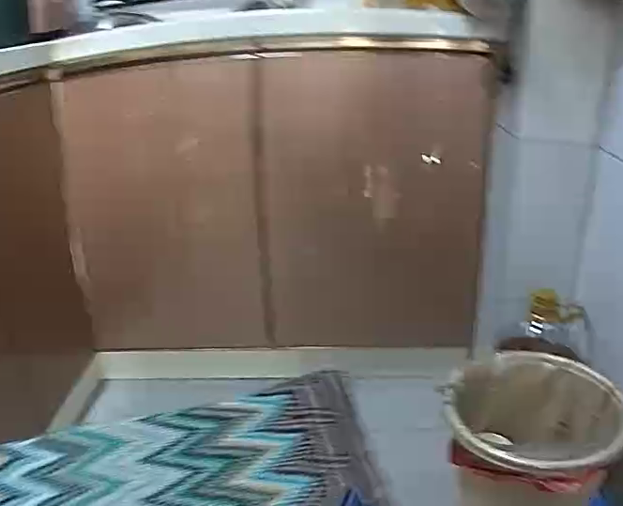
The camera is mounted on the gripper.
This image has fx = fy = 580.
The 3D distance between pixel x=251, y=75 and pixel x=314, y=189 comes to 0.26 m.
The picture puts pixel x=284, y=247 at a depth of 1.21 m.
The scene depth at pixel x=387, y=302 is 1.24 m.
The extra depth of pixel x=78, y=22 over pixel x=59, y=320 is 0.27 m.
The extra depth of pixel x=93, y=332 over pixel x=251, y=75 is 0.24 m.
